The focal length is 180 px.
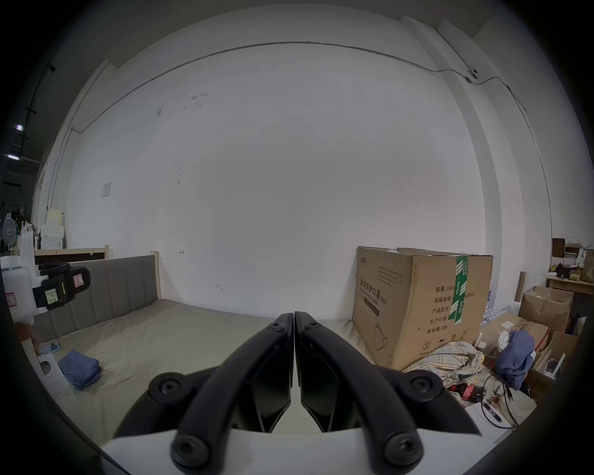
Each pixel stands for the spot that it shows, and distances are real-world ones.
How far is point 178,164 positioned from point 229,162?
1.589 ft

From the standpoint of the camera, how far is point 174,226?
1.15 meters

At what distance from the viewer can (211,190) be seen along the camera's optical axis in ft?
3.74

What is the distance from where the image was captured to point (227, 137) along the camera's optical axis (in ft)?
3.74

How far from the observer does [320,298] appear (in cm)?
111.4

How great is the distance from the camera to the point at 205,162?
1.14 m

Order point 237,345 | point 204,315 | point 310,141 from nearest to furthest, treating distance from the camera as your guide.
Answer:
1. point 237,345
2. point 204,315
3. point 310,141

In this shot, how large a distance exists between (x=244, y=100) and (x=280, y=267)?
1.38 m

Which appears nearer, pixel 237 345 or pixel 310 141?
pixel 237 345

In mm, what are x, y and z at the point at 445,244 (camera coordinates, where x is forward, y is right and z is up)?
(1084, 1195, -52)

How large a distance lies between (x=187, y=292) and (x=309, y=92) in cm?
186.5

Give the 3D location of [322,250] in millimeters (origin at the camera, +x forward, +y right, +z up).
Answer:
(1116, 164, -79)

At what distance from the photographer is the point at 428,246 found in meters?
1.09

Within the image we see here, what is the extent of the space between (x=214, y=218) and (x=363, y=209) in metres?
1.02

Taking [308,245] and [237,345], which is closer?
[237,345]

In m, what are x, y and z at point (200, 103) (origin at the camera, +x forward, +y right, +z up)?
(1.155, -0.908, 1.260)

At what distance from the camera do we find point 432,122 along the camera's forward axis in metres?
1.07

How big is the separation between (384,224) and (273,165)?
855 millimetres

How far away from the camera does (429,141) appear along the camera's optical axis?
107.9cm

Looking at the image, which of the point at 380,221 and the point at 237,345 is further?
the point at 380,221

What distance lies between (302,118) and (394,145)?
730 mm

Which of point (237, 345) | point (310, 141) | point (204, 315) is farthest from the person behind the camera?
point (310, 141)

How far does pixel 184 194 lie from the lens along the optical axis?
1.15 metres
